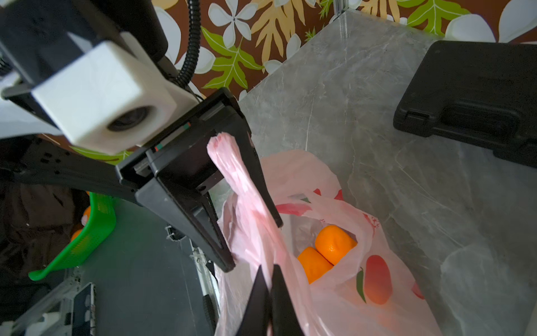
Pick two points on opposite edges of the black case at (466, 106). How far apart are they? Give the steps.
Real span ≈ 18.9 cm
Endpoints: (465, 142), (469, 42)
Apparent span = sqrt((469 - 465)^2 + (142 - 42)^2) = 100 px
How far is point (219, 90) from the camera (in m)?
0.145
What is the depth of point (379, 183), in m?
0.389
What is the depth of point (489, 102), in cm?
31.3
